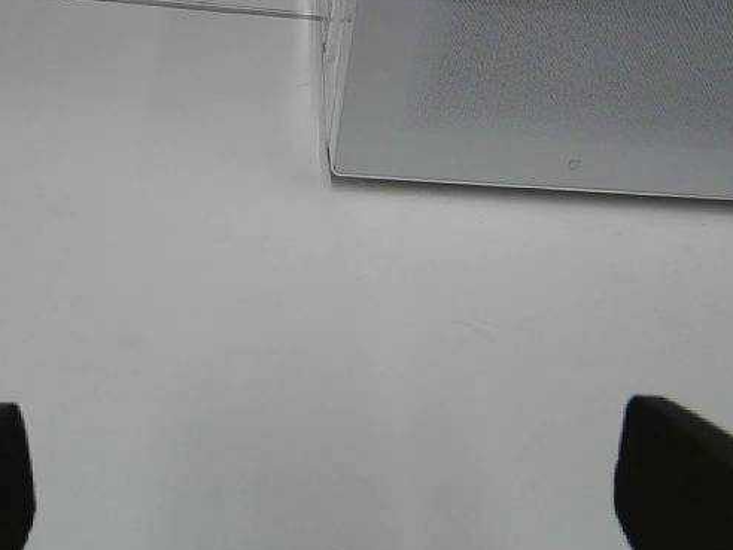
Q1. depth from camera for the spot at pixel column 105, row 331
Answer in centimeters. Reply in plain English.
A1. In camera coordinates, the spot at pixel column 105, row 331 has a depth of 41.8 cm.

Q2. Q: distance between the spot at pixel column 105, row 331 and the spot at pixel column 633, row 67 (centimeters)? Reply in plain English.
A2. Between the spot at pixel column 105, row 331 and the spot at pixel column 633, row 67, the distance is 34.8 cm.

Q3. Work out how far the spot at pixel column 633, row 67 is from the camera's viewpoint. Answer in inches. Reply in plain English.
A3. In camera coordinates, the spot at pixel column 633, row 67 has a depth of 17.6 in.

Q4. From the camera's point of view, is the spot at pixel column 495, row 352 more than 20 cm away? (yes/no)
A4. Yes

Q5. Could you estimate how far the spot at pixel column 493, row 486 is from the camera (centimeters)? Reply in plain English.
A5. The spot at pixel column 493, row 486 lies at roughly 38.2 cm from the camera.

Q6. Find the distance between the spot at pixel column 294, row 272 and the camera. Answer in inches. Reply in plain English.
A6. The spot at pixel column 294, row 272 is at a depth of 18.2 in.

